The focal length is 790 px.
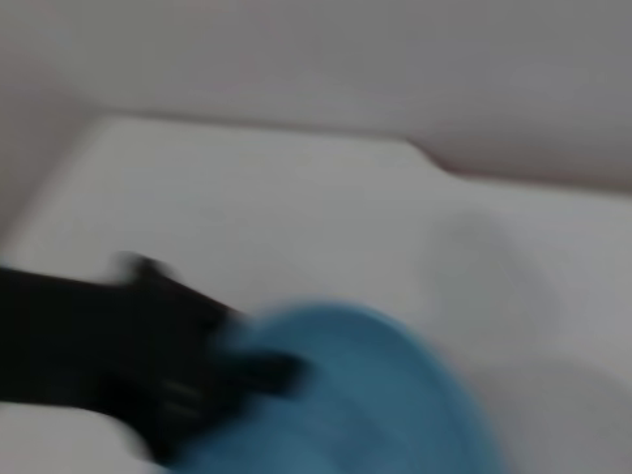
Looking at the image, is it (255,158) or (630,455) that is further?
(255,158)

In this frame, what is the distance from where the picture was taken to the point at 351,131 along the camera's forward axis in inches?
22.77

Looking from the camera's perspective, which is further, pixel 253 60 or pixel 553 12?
pixel 253 60

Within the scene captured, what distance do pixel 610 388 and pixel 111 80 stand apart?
47.2 cm

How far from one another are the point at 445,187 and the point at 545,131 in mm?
79

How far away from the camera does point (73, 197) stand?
28.32 inches

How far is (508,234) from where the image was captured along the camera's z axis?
0.49 m

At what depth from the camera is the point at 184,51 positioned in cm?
58.7

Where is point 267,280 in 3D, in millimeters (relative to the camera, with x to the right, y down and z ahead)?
(-33, 29, 537)

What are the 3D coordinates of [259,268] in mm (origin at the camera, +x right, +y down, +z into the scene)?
(-39, 22, 548)

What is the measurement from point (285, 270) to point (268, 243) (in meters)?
0.03

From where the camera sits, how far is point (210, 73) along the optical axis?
597 millimetres

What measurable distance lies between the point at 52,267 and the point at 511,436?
415 millimetres

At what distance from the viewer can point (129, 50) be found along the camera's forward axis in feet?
2.04

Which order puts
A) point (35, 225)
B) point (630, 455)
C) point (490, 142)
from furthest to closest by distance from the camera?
point (35, 225) → point (490, 142) → point (630, 455)

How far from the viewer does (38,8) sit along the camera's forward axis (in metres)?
0.63

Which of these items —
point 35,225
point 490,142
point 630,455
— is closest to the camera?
point 630,455

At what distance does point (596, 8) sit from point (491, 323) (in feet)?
0.60

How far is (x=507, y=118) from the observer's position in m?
0.49

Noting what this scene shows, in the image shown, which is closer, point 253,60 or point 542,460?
point 542,460

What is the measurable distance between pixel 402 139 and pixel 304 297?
0.14m

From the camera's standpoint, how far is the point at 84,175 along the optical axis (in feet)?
2.43

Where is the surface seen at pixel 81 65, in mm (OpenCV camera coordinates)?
(-198, -145, 677)
